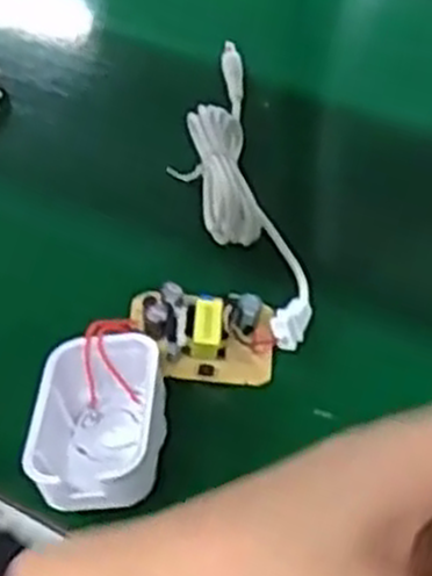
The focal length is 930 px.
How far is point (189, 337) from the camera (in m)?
0.394
